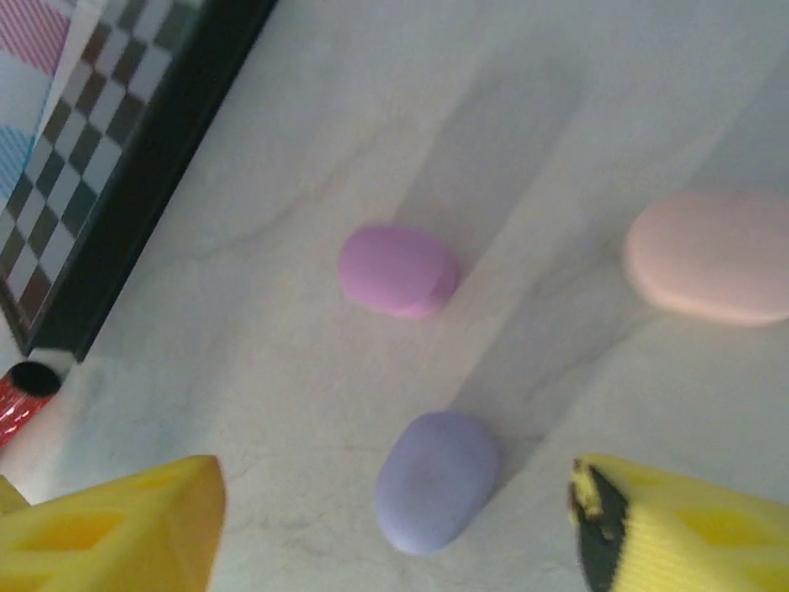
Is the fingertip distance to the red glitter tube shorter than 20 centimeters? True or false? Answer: false
